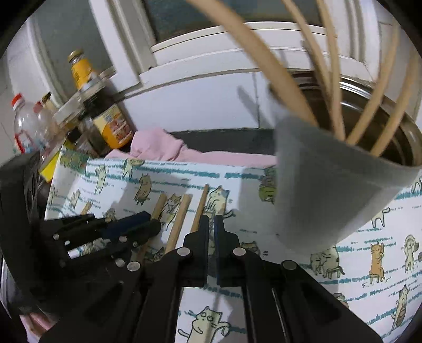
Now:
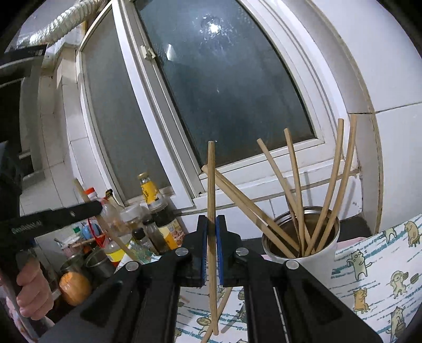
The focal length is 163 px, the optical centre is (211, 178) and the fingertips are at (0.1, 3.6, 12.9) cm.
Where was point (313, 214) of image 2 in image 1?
[356, 95]
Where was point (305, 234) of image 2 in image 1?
[340, 124]
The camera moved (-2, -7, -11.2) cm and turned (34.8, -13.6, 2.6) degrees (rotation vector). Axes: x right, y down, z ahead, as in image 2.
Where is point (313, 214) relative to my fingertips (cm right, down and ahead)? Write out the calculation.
Match in image 1: (356, 95)
Lens distortion: too large to triangulate
Depth by eye ≈ 18.1 cm
Right of the camera ≈ 13.6 cm
Down from the camera ≈ 4.9 cm
Offset = (right, down, depth) − fingertips = (13.6, 4.9, 18.1) − (0.1, 3.6, 12.9) = (13.5, 1.3, 5.2) cm
Is that point where the fingertips would close? no
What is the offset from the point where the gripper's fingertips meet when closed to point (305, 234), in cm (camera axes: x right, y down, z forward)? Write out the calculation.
Match in image 1: (340, 124)
Lens distortion: significant, but it mostly cancels in the depth
Without the rotation = (340, 124) rotated by (-34.8, 13.6, -2.6) degrees = (412, 218)
Parallax in x = 412 − 305 = 107 px
Pixels from centre = 412 − 211 = 201 px
Depth = (focal length × move right − pixels from centre × move ahead) ÷ parallax = (163 × (-2) − 201 × (-11.2)) ÷ 107 = (-326 − (-2251.2)) ÷ 107 = 1925.2 ÷ 107 = 18.0 cm
Right of the camera ≈ 12.4 cm
Down from the camera ≈ 7.5 cm
Offset = (right, down, depth) − fingertips = (12.4, 7.5, 18.0) − (0.1, 3.6, 12.9) = (12.3, 3.9, 5.1) cm
Is that point where the fingertips would close? no
